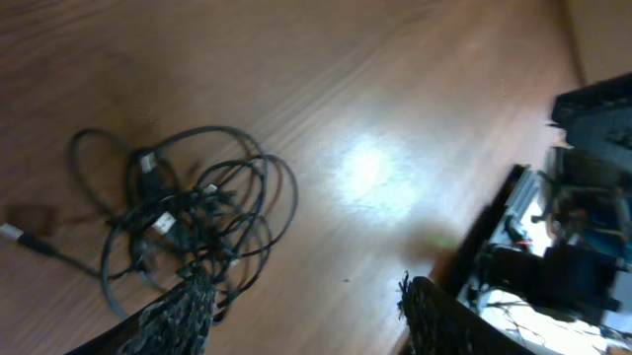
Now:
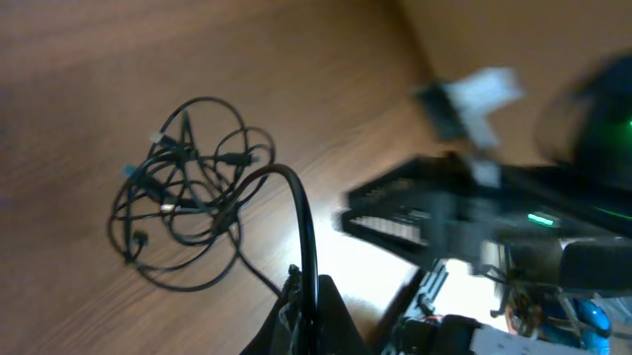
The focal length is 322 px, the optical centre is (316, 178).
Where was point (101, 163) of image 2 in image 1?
[69, 52]
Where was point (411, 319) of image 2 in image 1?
[499, 247]
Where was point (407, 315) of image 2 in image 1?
[493, 241]
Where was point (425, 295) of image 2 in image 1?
[513, 217]
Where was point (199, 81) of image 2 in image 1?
out of view
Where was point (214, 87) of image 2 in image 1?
out of view
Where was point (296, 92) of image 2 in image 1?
out of view
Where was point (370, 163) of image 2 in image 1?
[454, 46]
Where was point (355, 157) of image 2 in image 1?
[436, 37]
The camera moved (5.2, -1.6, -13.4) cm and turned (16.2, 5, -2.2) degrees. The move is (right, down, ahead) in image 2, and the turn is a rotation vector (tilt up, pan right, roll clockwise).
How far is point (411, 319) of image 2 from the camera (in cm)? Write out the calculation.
In image 1: (499, 247)
Lens distortion: small
With the camera's turn undone = (499, 247) rotated by (-16.2, -5, 2.2) degrees = (476, 353)
Disparity in x = 476 - 411 = 65 px
Pixels from centre = 476 - 316 = 160 px
Depth = (focal length * move right - pixels from centre * move ahead) / disparity = (322 * 5.2 - 160 * (-13.4)) / 65 = (1674.4 - (-2144)) / 65 = 3818.4 / 65 = 58.7 cm
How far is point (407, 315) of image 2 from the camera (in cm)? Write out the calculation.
In image 1: (493, 241)
Lens distortion: small
With the camera's turn undone = (493, 241) rotated by (-16.2, -5, 2.2) degrees = (469, 346)
Disparity in x = 469 - 407 = 62 px
Pixels from centre = 469 - 316 = 153 px
Depth = (focal length * move right - pixels from centre * move ahead) / disparity = (322 * 5.2 - 153 * (-13.4)) / 62 = (1674.4 - (-2050.2)) / 62 = 3724.6 / 62 = 60.1 cm
